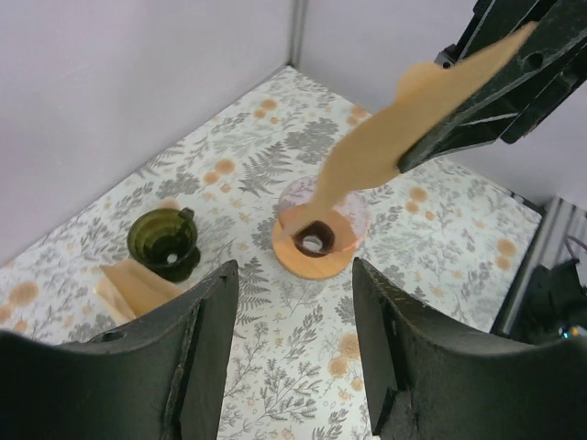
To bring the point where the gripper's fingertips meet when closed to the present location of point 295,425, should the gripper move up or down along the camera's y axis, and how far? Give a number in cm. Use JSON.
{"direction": "down", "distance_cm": 27.6}

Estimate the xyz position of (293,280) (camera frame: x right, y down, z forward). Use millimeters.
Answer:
(-9, 104, 633)

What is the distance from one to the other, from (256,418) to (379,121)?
19.12 inches

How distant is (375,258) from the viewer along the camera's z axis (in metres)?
0.672

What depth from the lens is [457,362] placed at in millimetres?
51

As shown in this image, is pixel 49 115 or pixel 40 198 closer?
pixel 49 115

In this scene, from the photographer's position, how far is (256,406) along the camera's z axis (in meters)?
0.523

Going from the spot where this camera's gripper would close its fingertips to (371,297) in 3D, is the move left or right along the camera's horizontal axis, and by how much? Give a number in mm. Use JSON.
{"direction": "right", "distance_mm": 24}

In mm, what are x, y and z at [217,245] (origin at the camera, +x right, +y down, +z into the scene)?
(-147, 44, 651)

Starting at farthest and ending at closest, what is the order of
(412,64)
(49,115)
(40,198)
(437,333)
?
(412,64) > (40,198) > (49,115) > (437,333)

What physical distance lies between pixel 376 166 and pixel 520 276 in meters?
0.630

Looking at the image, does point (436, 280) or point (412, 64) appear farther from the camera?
point (412, 64)

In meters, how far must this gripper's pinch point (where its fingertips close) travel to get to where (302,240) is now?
0.375

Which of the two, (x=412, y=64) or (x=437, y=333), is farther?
(x=412, y=64)

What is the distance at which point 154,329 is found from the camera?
0.078 m

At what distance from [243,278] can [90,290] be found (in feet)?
0.817

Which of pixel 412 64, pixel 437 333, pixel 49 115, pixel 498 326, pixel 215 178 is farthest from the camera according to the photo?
pixel 412 64

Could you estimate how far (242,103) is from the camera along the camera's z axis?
852mm

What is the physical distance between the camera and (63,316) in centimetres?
55.8

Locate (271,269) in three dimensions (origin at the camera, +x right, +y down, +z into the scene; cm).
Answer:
(-4.8, 8.7, 63.8)

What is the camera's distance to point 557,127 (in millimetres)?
710

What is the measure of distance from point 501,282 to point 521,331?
9.3 centimetres

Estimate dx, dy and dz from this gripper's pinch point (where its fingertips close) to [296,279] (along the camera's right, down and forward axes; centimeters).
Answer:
(-0.2, 8.3, 48.5)

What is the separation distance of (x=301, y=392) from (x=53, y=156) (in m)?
0.531

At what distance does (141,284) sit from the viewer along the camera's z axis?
47.4 cm

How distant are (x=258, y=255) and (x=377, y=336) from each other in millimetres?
558

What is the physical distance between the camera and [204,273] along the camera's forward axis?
2.037 feet
